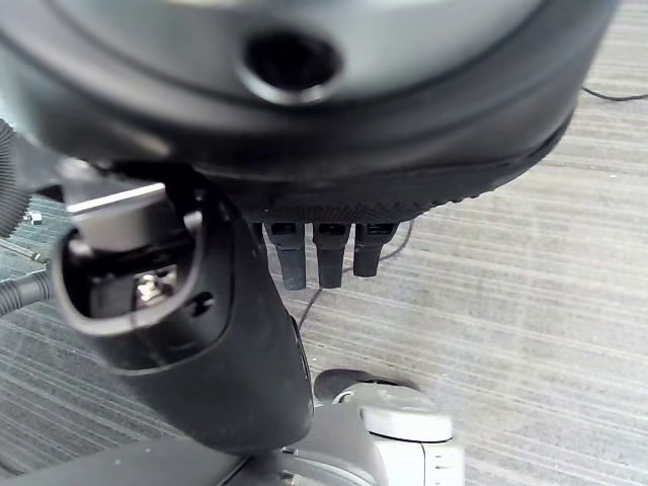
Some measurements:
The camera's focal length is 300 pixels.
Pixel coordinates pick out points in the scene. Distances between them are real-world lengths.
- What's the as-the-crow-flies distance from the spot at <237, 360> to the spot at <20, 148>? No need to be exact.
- 6 centimetres.
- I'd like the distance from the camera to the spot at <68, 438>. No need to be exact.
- 72 centimetres.
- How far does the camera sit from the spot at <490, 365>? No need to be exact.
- 54 centimetres.
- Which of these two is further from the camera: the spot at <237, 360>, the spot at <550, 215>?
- The spot at <550, 215>.
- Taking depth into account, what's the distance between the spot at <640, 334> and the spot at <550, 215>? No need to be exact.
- 25 centimetres.
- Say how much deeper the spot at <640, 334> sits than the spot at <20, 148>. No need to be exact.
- 46 centimetres.
